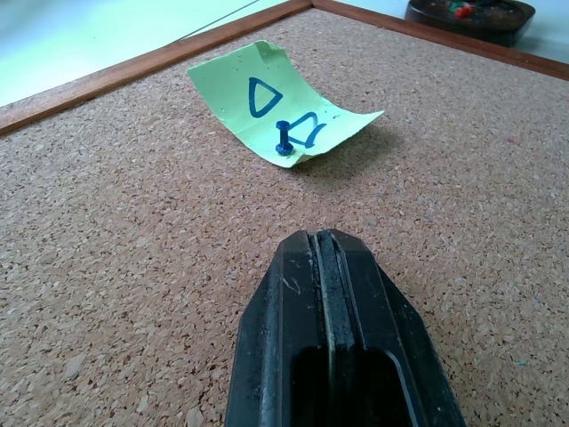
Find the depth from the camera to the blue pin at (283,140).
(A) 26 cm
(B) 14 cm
B
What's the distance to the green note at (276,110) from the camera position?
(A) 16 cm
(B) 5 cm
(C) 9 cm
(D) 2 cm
A
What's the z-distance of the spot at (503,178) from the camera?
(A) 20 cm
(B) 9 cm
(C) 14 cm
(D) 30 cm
C
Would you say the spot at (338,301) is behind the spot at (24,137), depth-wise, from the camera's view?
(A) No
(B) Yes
A
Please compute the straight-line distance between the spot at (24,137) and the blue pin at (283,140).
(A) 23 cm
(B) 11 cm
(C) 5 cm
B
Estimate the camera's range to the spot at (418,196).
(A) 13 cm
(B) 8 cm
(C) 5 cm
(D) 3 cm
A
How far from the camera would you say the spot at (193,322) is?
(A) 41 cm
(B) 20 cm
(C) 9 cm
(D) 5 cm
C
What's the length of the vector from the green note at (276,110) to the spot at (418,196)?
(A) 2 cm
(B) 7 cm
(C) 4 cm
B
